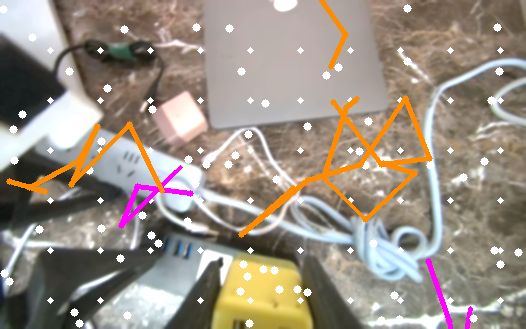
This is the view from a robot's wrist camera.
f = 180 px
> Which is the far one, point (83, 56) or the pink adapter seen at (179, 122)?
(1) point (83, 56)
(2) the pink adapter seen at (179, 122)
1
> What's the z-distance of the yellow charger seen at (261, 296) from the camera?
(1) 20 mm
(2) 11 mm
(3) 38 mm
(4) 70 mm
4
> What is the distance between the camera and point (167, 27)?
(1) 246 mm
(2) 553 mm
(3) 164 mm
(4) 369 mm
1
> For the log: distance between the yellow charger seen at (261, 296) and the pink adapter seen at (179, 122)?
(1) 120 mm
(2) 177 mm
2
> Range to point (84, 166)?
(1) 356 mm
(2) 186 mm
2
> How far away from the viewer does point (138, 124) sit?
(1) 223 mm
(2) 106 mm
1
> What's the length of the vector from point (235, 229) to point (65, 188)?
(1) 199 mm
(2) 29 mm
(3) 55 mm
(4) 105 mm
1
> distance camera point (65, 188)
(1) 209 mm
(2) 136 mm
1
